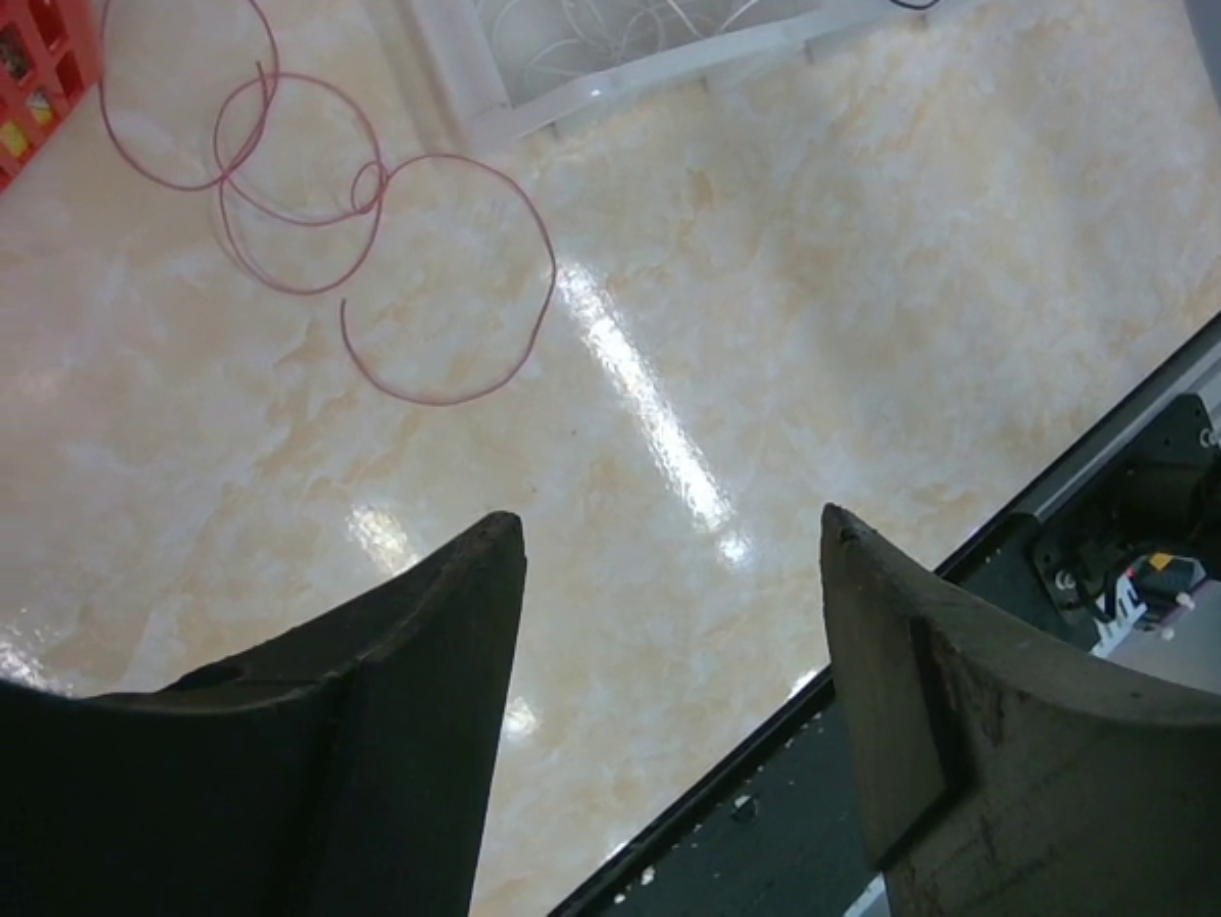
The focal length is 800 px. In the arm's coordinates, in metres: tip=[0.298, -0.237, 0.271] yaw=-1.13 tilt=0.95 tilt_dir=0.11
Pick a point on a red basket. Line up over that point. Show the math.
Red basket: at (47, 19)
Spot straight below the gripper: (459, 472)
Error right in the image ≈ -0.138 m
Error up in the image ≈ 0.146 m
Image right, in the arm's axes = (cos(yaw), sin(yaw)) = (cos(-1.13), sin(-1.13)) = (0.427, -0.904)
Image up, in the arm's axes = (-sin(yaw), cos(yaw)) = (0.904, 0.427)
Move = error right · image right + error up · image up = -0.138 · (0.427, -0.904) + 0.146 · (0.904, 0.427) = (0.073, 0.187) m
Target = tip + move = (0.298, -0.237) + (0.073, 0.187) = (0.371, -0.050) m
Distance to move = √(0.073² + 0.187²) = 0.201 m
Lined up already (within 0.02 m)? 0.201 ≥ 0.02, so no
